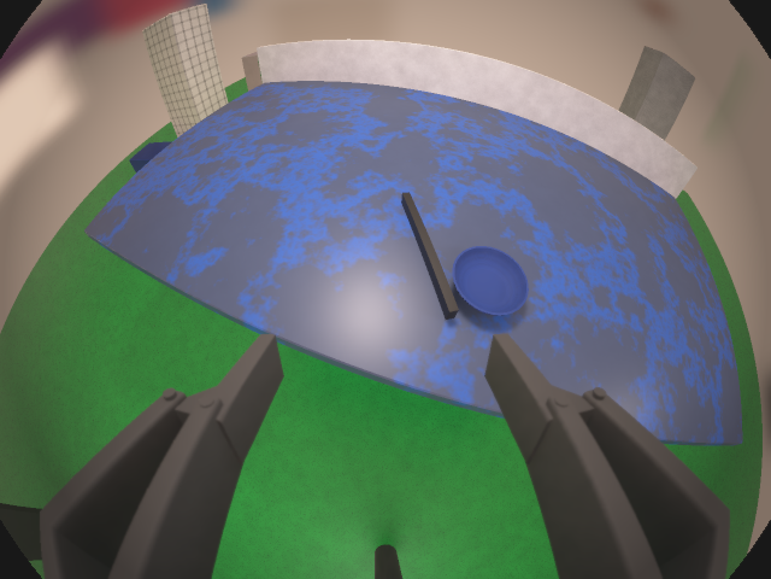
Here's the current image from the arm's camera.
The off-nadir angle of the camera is 32 deg.
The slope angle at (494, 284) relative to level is 0 deg.
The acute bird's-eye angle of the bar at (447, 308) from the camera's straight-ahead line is 16 deg.
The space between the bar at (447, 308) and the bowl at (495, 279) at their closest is 0.3in.
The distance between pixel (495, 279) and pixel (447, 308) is 3.9in.
